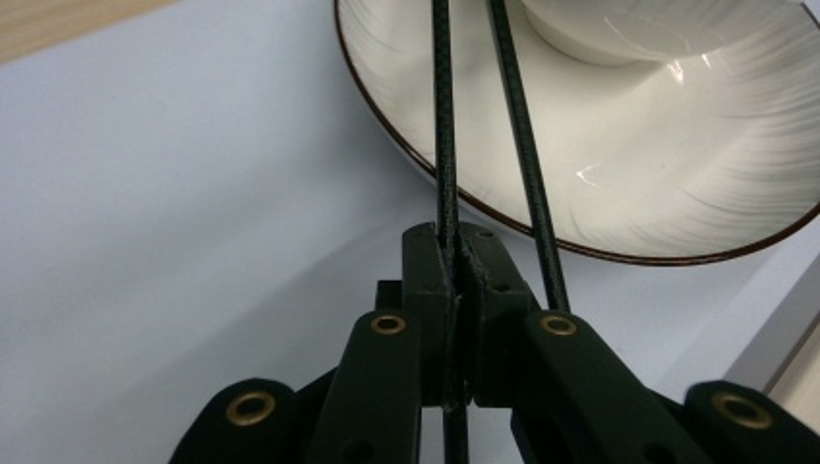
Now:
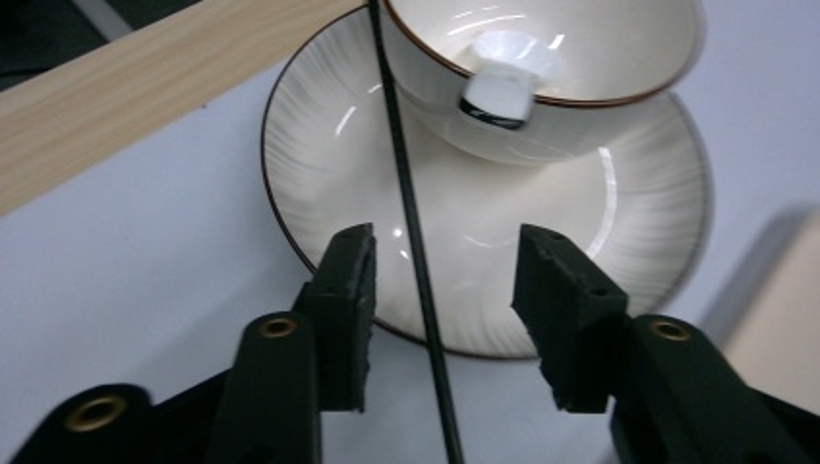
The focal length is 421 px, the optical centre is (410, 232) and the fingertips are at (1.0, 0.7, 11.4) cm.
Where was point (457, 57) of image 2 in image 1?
out of view
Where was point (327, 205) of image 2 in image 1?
[402, 86]
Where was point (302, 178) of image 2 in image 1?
[372, 52]
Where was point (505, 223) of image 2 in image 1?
[597, 138]
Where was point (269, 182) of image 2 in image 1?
[345, 38]
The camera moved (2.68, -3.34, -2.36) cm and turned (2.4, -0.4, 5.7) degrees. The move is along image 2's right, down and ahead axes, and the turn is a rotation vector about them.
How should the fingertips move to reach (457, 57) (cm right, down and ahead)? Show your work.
Same point in image 1: out of view, so can't triangulate
Depth ≈ 18.9 cm
Right of the camera = (x − centre x) × depth / focal length = (457 − 410) × 18.9 / 421 = 2.1 cm
Down from the camera = (y − centre y) × depth / focal length = (57 − 232) × 18.9 / 421 = -7.9 cm
Offset = (right, down, depth) − fingertips = (2.1, -7.9, 18.9) − (1.0, 0.7, 11.4) = (1.1, -8.6, 7.5) cm
Between the fingers? no
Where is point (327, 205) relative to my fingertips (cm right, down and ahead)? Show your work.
Same point in image 1: (402, 86)
Lens distortion: small
Without the rotation = (402, 86) rotated by (-2.4, 0.4, -5.7) degrees = (392, 107)
Shift in y = 107 − 205 = -98 px
Pixels from centre = 107 − 232 = -125 px
Depth = (focal length × move down − pixels from centre × move ahead) / shift = (421 × (-3.34) − (-125) × (-2.36)) / (-98) = (-1406.14 − 295) / (-98) = -1701.14 / (-98) = 17.4 cm
Right of the camera = (x − centre x) × depth / focal length = (327 − 410) × 17.4 / 421 = -3.4 cm
Down from the camera = (y − centre y) × depth / focal length = (205 − 232) × 17.4 / 421 = -1.1 cm
Offset = (right, down, depth) − fingertips = (-3.4, -1.1, 17.4) − (1.0, 0.7, 11.4) = (-4.4, -1.8, 6.0) cm
Between the fingers? no
